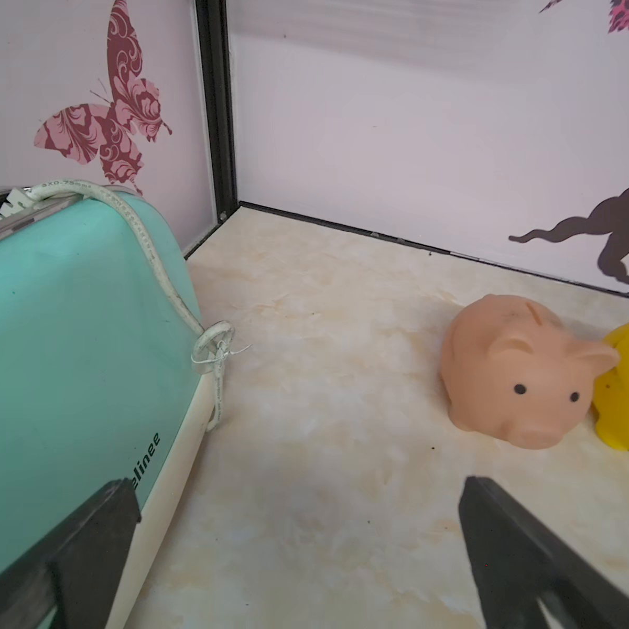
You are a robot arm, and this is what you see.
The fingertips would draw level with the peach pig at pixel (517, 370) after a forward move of 14.0 centimeters.
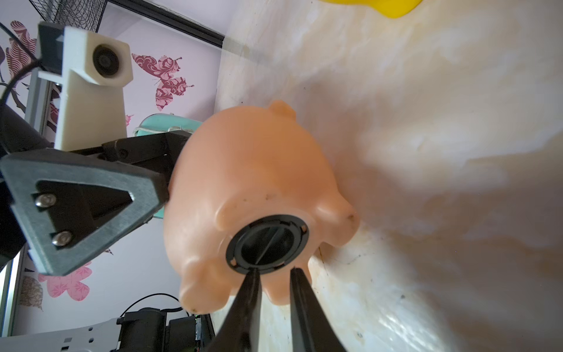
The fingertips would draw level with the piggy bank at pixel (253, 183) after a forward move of 0.8 centimeters.
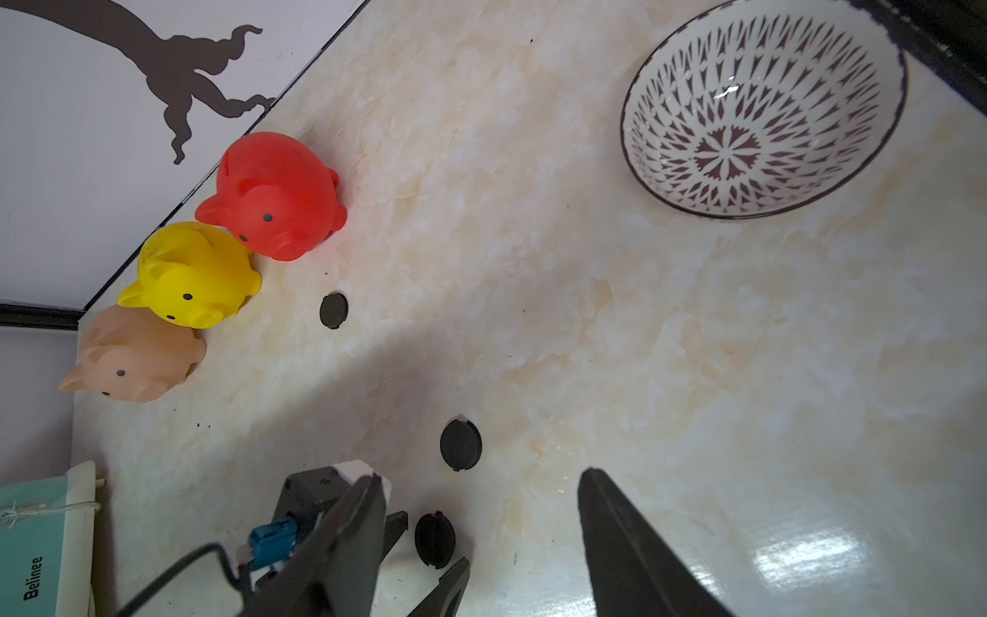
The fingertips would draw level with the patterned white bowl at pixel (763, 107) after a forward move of 17.1 centimeters.
